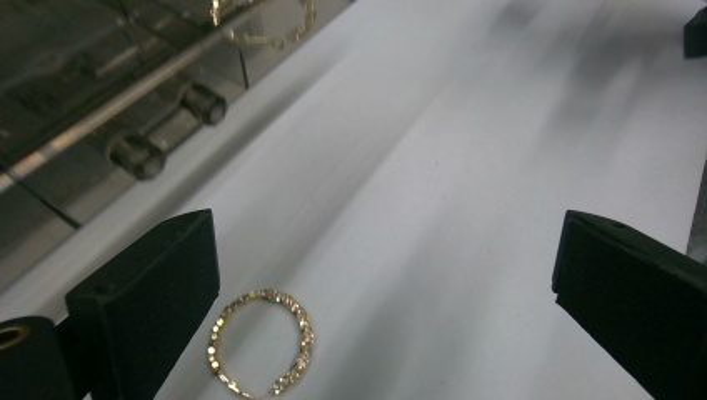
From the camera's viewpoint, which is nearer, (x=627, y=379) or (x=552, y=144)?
(x=627, y=379)

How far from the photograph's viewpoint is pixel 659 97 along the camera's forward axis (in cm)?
24.8

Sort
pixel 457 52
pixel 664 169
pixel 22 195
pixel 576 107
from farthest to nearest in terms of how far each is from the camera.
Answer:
1. pixel 457 52
2. pixel 576 107
3. pixel 664 169
4. pixel 22 195

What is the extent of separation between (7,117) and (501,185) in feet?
0.762

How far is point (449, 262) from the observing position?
18.2cm

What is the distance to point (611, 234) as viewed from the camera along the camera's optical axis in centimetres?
7.4

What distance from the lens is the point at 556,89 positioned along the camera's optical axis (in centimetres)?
24.8

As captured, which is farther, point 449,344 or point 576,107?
point 576,107

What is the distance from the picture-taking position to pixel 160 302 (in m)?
0.068

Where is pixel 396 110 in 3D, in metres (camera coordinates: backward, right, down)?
(-0.231, 0.027, -0.057)

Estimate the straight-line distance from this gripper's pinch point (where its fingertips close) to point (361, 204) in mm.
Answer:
83

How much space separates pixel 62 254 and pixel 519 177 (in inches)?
9.61

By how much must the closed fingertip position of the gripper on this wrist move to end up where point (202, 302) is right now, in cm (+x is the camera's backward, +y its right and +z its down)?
(3.1, -4.4, 1.6)

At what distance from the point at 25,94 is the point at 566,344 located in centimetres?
25.3

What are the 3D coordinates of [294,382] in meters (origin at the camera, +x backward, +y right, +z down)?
(-0.152, -0.025, 0.077)

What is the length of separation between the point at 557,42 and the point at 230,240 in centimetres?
27.4

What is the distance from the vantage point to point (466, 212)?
0.197m

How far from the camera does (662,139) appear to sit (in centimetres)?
22.9

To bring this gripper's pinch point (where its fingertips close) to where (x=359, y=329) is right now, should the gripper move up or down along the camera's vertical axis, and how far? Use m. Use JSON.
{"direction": "down", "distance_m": 0.051}

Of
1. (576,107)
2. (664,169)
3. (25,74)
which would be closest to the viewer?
(25,74)

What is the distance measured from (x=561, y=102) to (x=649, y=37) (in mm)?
117

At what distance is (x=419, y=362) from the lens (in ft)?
0.518

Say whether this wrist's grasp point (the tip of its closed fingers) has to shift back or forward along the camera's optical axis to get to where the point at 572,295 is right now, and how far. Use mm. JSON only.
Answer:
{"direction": "back", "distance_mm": 31}

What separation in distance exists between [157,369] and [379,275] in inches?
4.72

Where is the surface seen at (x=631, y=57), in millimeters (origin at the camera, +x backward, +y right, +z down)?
(-267, 207, -106)

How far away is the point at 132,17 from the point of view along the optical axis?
0.166 m
